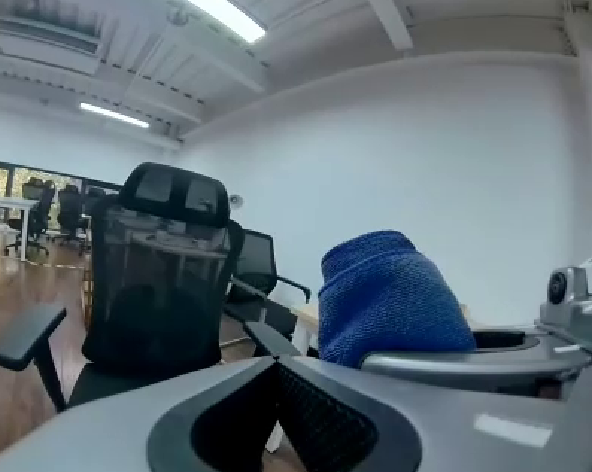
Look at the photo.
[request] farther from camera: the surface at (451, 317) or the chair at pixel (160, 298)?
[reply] chair at pixel (160, 298)
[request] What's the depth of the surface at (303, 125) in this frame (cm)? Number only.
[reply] 225.4
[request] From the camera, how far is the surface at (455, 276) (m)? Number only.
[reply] 1.329
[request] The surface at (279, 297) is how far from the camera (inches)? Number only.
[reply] 83.7
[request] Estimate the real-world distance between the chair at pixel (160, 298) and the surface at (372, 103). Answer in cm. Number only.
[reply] 210.8
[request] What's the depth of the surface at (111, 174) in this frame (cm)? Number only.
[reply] 370.0
